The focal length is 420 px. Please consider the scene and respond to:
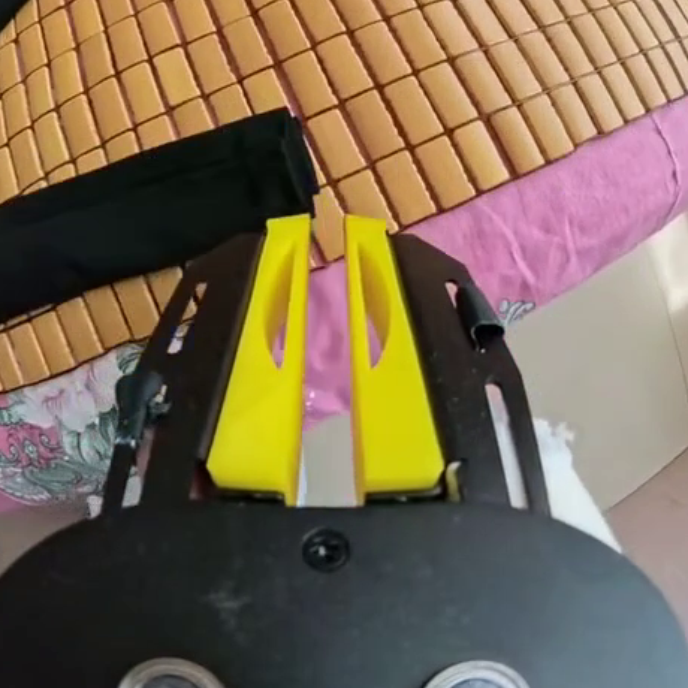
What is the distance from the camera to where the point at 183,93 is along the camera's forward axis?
0.178 metres

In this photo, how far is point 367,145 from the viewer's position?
0.185 meters

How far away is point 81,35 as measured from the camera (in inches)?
6.61

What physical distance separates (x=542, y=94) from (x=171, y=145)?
197 millimetres

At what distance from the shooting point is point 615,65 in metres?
0.175

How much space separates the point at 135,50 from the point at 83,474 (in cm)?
25.6

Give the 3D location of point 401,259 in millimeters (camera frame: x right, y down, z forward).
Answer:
(14, -20, 97)

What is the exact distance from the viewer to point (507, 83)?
6.96 inches

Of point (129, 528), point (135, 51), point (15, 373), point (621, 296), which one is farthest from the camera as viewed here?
point (621, 296)

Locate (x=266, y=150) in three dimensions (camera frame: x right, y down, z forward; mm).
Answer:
(-37, -89, 179)

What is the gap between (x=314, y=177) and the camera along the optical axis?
18.9 centimetres

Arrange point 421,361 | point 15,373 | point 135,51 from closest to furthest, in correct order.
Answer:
point 421,361 < point 135,51 < point 15,373

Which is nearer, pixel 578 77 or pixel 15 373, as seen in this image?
pixel 578 77

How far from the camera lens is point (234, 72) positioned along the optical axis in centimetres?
17.9

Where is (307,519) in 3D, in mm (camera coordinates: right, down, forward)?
(-5, 24, 56)

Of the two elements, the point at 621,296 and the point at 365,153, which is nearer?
the point at 365,153

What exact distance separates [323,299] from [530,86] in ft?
0.511

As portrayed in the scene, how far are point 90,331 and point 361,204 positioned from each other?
16.1cm

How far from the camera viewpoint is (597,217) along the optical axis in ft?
0.648

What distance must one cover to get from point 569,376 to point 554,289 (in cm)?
56.8

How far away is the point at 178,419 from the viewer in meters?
0.070

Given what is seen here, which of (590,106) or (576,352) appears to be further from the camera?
(576,352)

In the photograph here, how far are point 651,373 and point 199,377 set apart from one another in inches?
35.34
